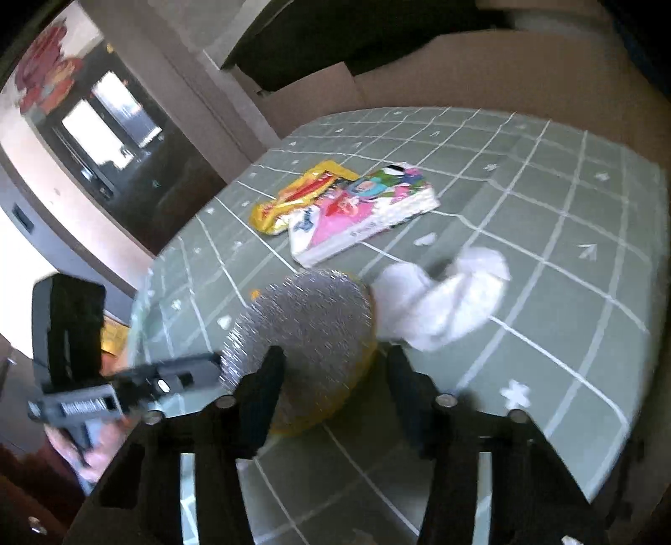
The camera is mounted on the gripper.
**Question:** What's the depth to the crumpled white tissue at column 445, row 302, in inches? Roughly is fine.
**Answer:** around 5 in

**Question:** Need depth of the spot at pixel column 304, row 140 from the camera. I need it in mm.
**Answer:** around 413 mm

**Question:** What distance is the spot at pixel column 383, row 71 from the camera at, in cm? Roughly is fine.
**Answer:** around 30 cm

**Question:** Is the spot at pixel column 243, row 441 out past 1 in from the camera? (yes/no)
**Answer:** yes

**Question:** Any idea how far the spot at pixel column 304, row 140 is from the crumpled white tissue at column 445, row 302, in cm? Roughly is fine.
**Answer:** around 41 cm

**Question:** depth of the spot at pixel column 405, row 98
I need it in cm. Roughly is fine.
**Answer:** around 32 cm

